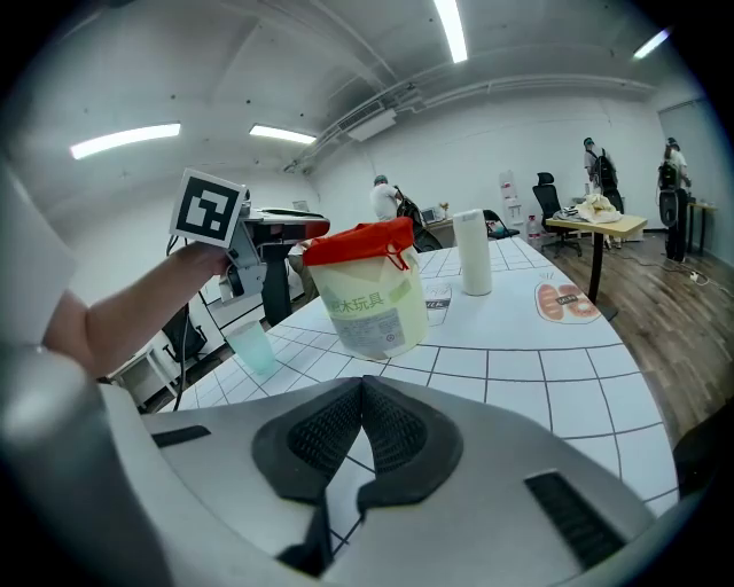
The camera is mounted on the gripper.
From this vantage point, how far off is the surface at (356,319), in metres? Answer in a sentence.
The distance between the camera and the surface at (356,319) comes out to 0.24 m.
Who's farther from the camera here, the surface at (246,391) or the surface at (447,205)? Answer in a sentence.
From the camera's viewpoint, the farther of the surface at (246,391) and the surface at (447,205) is the surface at (447,205).
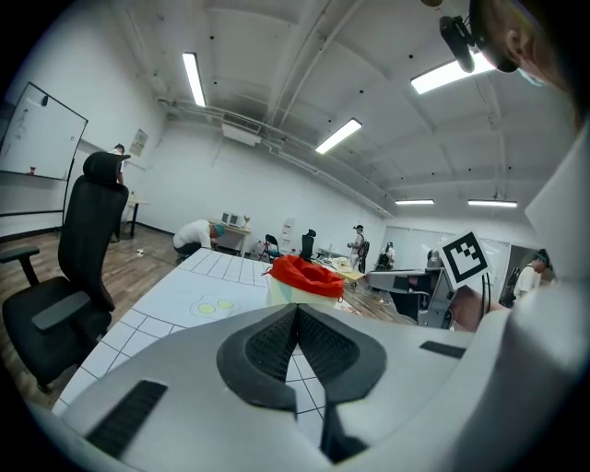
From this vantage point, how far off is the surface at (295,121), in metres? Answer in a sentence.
The distance between the camera and the surface at (295,121) comes out to 2.87 m.
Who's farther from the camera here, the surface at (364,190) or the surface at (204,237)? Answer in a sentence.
From the camera's viewpoint, the farther of the surface at (364,190) and the surface at (204,237) is the surface at (364,190).
